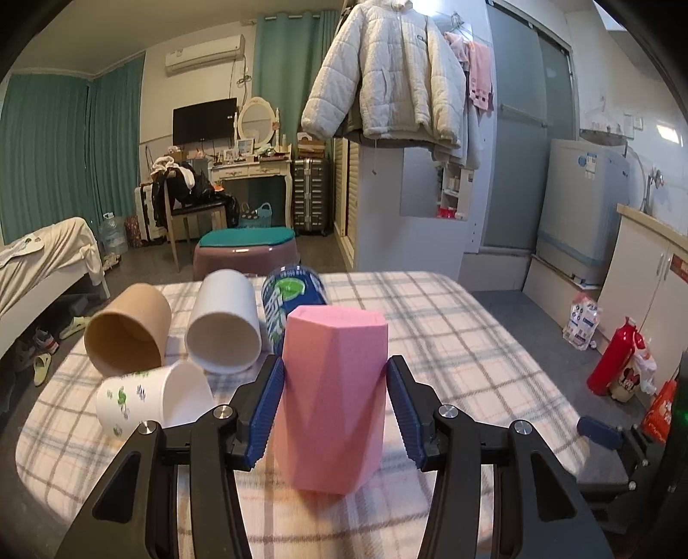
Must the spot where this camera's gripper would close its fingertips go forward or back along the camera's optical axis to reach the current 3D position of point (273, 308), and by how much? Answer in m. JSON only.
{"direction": "forward", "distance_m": 0.110}

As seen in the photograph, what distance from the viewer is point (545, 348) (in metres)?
0.980

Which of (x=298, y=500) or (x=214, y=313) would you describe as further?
(x=214, y=313)

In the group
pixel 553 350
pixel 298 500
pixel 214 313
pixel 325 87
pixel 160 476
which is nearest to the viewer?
pixel 160 476

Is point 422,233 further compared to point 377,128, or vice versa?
point 422,233

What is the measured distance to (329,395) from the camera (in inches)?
4.13

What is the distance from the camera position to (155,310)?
22.2 centimetres

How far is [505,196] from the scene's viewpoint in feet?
4.017

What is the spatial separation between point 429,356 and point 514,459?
211 millimetres

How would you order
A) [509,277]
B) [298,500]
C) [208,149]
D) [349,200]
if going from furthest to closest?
[208,149] > [349,200] > [509,277] > [298,500]

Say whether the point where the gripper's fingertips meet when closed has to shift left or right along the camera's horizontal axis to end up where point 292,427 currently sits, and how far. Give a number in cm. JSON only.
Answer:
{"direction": "left", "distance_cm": 2.0}

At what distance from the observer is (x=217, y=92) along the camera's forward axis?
1933 millimetres

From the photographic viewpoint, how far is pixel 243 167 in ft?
6.658

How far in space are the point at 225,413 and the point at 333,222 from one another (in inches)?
96.86

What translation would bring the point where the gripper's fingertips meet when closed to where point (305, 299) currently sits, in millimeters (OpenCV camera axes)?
(-25, -30, 105)

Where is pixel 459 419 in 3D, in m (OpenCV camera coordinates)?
(0.040, 0.040, 0.072)

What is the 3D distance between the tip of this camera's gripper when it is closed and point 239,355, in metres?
0.139

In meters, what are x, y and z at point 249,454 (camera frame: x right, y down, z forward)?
(-0.025, 0.047, 0.065)

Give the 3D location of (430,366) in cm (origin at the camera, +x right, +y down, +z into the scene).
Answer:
(9.5, 7.2, 24.4)

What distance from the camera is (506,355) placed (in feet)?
0.821

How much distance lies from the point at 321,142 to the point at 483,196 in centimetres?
151.9

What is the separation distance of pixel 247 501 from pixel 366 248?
121.1cm

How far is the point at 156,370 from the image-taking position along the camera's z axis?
0.142 meters

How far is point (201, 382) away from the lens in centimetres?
17.5

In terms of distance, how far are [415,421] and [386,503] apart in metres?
0.108

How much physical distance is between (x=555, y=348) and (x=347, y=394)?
1425 millimetres

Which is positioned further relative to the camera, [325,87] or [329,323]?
[325,87]
